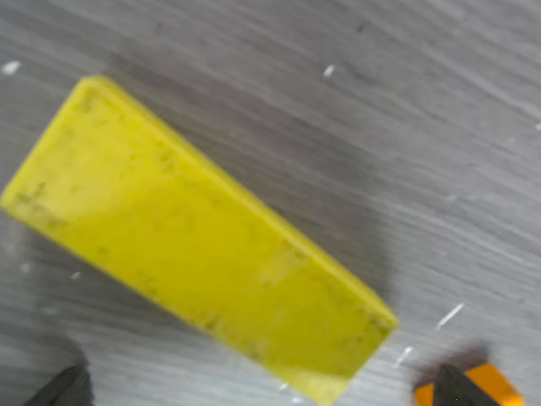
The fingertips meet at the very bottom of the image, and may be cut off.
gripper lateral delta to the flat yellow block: Left 0.012 metres.
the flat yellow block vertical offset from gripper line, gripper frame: Up 0.044 metres.
